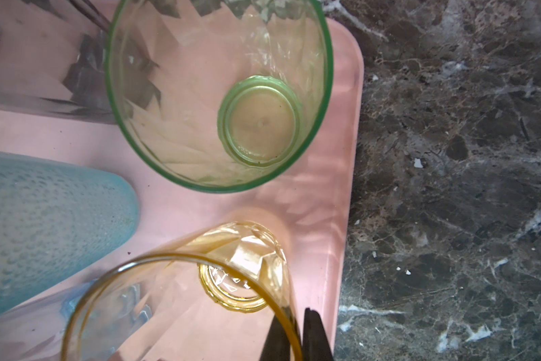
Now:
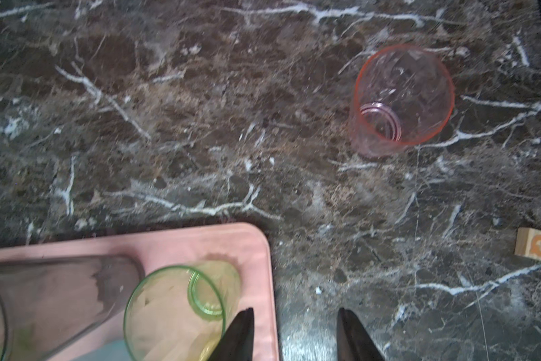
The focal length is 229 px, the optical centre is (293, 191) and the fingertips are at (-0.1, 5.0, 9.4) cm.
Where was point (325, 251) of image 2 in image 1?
[443, 105]
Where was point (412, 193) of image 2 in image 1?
out of view
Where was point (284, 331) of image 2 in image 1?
[353, 212]
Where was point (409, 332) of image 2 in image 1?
[540, 251]
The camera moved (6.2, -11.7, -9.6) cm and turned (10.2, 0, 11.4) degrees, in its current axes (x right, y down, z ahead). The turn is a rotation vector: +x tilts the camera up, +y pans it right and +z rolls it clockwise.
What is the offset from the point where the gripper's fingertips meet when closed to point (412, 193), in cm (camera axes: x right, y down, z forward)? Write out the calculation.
Same point in image 1: out of view, so can't triangulate
Depth by eye ≈ 27.8 cm
Right of the camera ≈ 14.4 cm
Down from the camera ≈ 0.1 cm
Offset = (right, down, depth) - fingertips = (14.4, 0.1, 27.8) - (-0.1, 5.0, 9.4) = (14.5, -4.9, 18.4) cm
Between the fingers? no
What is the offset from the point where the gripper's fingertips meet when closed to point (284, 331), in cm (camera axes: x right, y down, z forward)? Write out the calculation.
Same point in image 1: (353, 212)
Lens distortion: small, but non-square pixels can throw off triangulation
Depth by eye ≈ 26.9 cm
Right of the camera ≈ -1.0 cm
Down from the camera ≈ 15.3 cm
Offset = (right, down, depth) - fingertips = (-1.0, 15.3, 26.9) - (-0.1, 5.0, 9.4) = (-0.9, 10.3, 17.5) cm
Between the fingers? no
